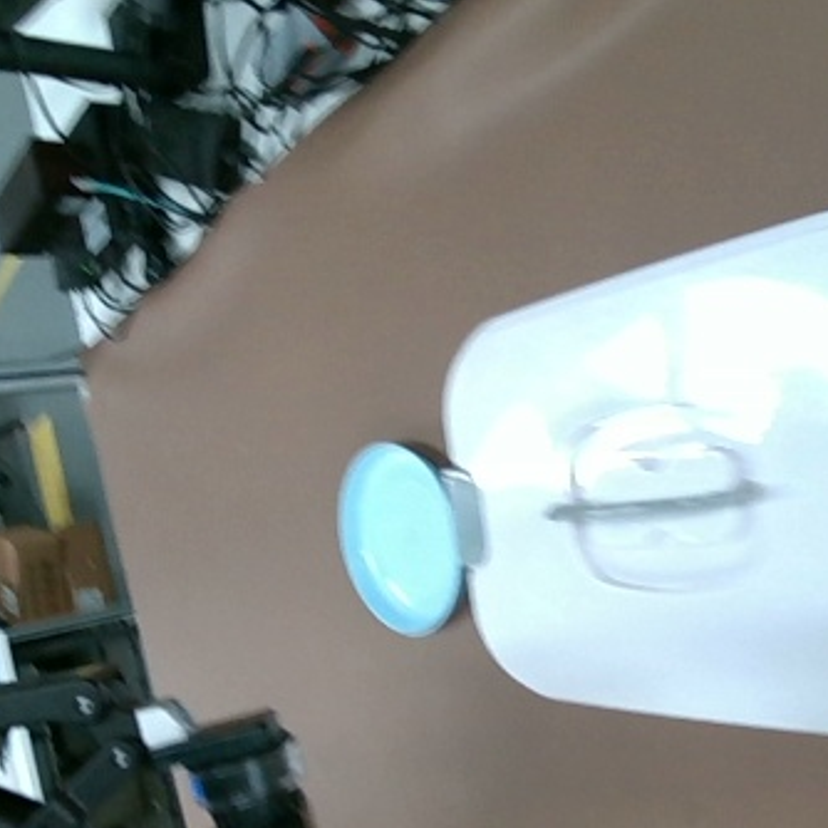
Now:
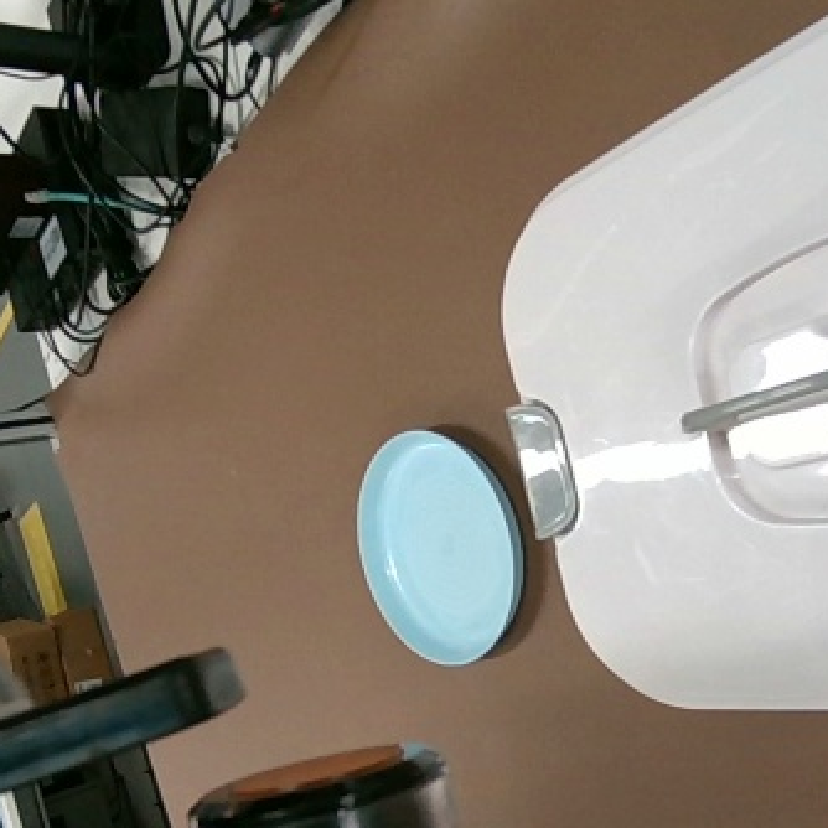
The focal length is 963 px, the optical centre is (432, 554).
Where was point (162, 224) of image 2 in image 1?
[194, 226]
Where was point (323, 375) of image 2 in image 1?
[322, 382]
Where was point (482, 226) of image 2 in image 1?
[455, 292]
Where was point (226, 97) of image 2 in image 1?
[257, 128]
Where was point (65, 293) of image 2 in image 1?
[104, 266]
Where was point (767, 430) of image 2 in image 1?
[603, 522]
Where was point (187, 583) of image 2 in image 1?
[193, 533]
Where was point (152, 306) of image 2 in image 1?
[180, 295]
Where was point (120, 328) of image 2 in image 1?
[151, 307]
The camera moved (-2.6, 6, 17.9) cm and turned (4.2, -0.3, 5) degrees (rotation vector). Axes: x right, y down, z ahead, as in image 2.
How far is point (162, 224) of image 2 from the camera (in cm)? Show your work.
Match in image 1: (194, 226)
Lens distortion: small
Without the rotation = (194, 226) rotated by (-4.2, 0.3, -5) degrees = (180, 324)
Shift in y = 324 − 224 = 100 px
Pixels from centre = 324 − 554 = -230 px
Depth = (focal length × move down − pixels from centre × move ahead) ÷ shift = (963 × 6 − (-230) × 17.9) ÷ 100 = (5778 − (-4117)) ÷ 100 = 9895 ÷ 100 = 99.0 cm
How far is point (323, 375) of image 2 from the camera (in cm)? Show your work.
Match in image 1: (322, 382)
Lens distortion: small
Without the rotation = (322, 382) rotated by (-4.2, 0.3, -5) degrees = (317, 464)
Shift in y = 464 − 375 = 89 px
Pixels from centre = 464 − 554 = -90 px
Depth = (focal length × move down − pixels from centre × move ahead) ÷ shift = (963 × 6 − (-90) × 17.9) ÷ 89 = (5778 − (-1611)) ÷ 89 = 7389 ÷ 89 = 83.0 cm
